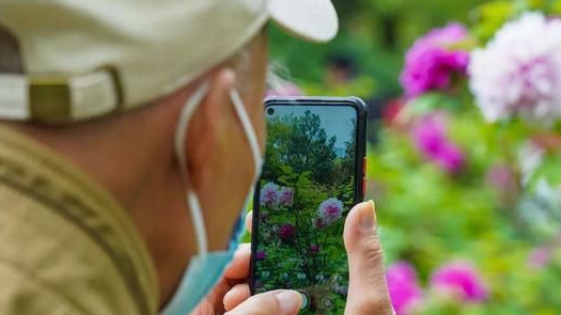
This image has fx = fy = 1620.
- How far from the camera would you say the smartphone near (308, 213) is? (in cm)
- 106.1 cm
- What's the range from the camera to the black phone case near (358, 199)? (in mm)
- 1040 mm
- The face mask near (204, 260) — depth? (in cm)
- 81.8 cm
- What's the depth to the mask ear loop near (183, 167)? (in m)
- 0.784 m
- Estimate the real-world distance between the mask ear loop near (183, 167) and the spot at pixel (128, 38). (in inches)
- 3.0 in
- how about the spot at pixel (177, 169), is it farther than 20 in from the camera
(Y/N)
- Y
